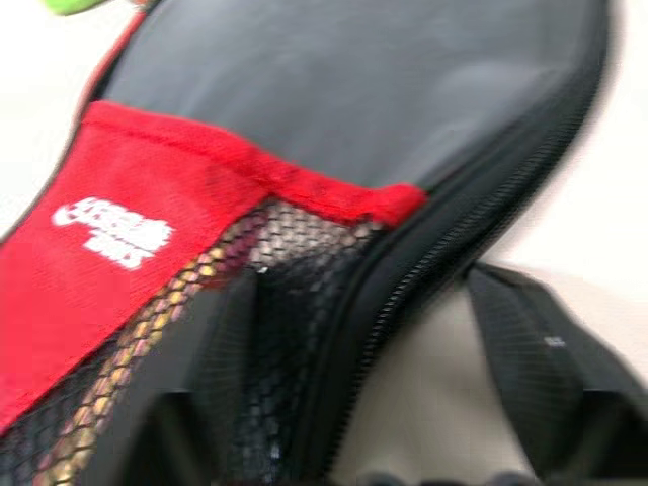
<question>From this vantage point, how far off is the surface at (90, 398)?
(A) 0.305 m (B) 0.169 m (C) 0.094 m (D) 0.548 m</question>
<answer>C</answer>
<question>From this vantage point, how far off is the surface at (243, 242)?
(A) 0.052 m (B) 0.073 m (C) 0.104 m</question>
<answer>C</answer>
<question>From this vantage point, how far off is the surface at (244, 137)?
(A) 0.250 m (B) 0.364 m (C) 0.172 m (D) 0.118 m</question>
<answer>D</answer>
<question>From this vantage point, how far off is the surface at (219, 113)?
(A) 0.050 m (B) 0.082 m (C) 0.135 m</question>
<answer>C</answer>
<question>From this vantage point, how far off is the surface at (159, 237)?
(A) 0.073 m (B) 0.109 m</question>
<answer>B</answer>
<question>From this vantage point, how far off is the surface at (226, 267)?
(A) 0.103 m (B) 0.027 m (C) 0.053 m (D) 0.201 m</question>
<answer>A</answer>
